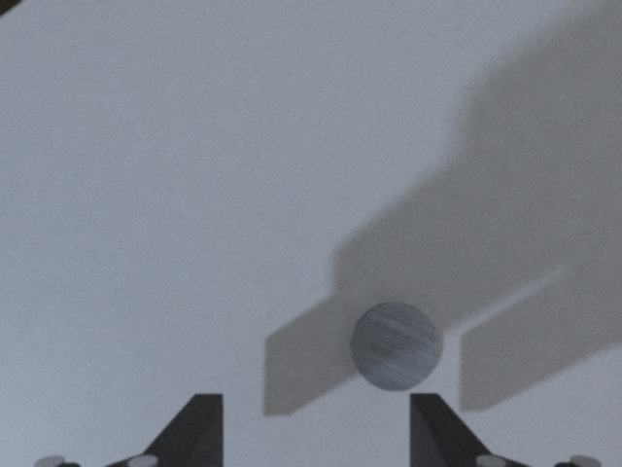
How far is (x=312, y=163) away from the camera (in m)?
0.149

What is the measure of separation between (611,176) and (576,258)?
26mm

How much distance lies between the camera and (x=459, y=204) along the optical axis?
0.149 metres

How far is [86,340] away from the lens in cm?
14.7

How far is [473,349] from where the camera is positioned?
149mm

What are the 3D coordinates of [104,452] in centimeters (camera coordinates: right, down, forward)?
(-5.8, 6.2, 14.6)

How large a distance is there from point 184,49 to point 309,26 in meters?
0.036

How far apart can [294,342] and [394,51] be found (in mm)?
88

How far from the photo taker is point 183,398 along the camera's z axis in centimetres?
14.7

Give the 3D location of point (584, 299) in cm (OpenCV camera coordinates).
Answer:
(7.8, 1.9, 14.9)

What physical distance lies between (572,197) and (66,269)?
0.146 metres

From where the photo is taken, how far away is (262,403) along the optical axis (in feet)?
0.483

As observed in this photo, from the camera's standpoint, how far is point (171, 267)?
0.484 feet

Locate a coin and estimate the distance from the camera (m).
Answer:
(395,346), 0.146 m

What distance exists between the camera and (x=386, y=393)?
14.8 cm
